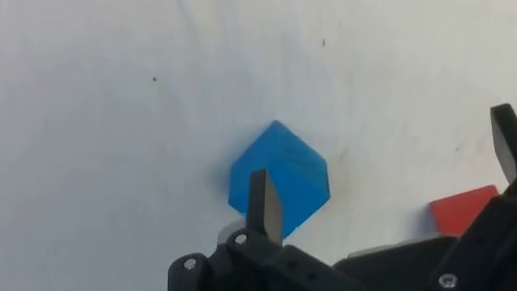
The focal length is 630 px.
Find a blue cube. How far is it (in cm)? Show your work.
Pixel: (299, 174)
Opposite edges: (245, 152), (312, 213)
Apparent size = √((312 − 245)² + (213 − 152)²) = 91 px
Physical size ≈ 6.5 cm
Depth = focal length × physical size ÷ apparent size = 630 × 6.5 ÷ 91 = 45.0 cm
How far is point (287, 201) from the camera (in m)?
0.42
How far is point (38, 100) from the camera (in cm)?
42.7
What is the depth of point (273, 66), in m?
0.41
